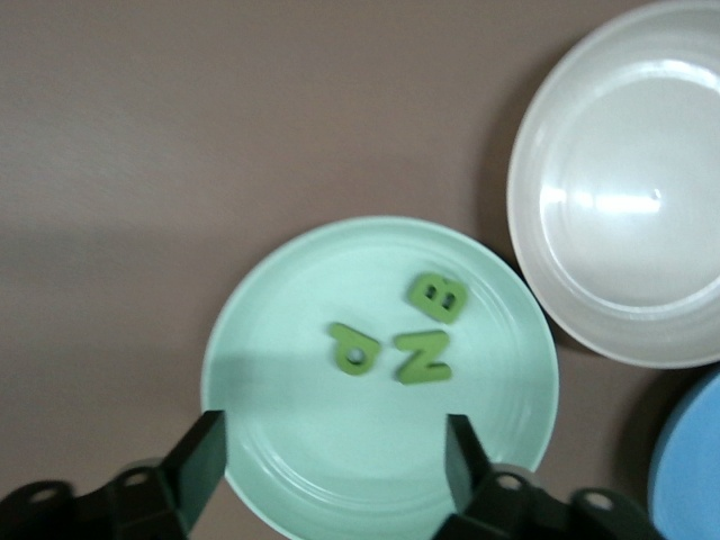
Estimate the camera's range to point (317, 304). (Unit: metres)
0.254

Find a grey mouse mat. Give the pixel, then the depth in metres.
not in the image

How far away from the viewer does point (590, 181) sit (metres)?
0.255

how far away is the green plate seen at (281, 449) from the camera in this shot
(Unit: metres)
0.259

